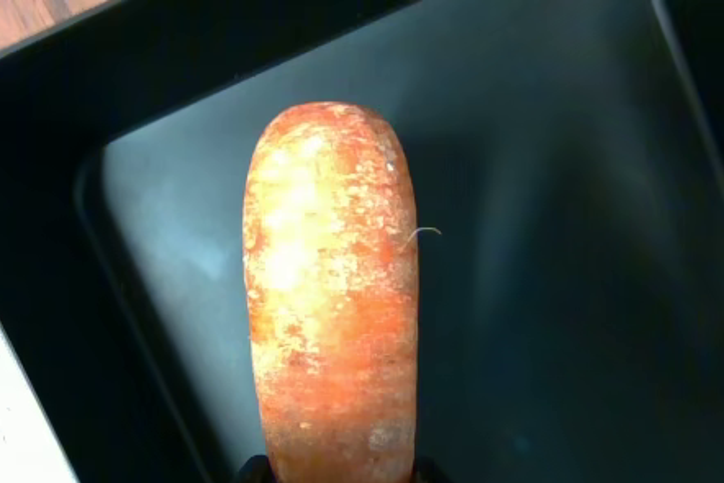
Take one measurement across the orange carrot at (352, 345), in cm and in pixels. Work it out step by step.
True span: about 2.5 cm
Edges: (251, 345), (416, 345)
Span in pixels = 416 - 251 = 165 px
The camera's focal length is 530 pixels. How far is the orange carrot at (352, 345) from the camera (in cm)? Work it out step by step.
Depth = focal length * true span / span in pixels = 530 * 2.5 / 165 = 8.0 cm
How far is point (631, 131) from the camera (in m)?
0.143
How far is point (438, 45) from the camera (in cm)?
14.1
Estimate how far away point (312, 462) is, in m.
0.079
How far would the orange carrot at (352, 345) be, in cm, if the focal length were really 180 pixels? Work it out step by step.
Depth = focal length * true span / span in pixels = 180 * 2.5 / 165 = 2.7 cm
